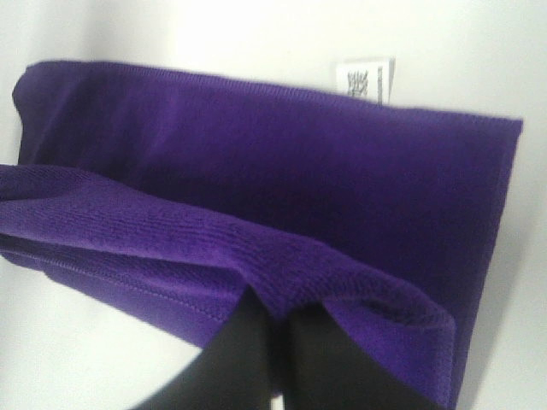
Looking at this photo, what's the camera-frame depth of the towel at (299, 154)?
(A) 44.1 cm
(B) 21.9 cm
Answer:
B
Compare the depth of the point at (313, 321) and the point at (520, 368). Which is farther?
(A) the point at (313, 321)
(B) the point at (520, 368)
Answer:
B
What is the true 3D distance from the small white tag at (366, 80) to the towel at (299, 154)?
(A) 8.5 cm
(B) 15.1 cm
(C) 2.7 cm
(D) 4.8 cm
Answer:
D
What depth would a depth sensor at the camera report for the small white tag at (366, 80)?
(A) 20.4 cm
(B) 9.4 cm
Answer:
A
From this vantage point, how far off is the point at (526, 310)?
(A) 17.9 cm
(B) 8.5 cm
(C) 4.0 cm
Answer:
A
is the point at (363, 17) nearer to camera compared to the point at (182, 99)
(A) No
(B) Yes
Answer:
B
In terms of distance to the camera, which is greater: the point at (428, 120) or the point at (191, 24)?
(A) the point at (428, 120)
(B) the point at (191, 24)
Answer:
B
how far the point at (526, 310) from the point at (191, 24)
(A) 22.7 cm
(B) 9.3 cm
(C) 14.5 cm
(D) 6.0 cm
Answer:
A
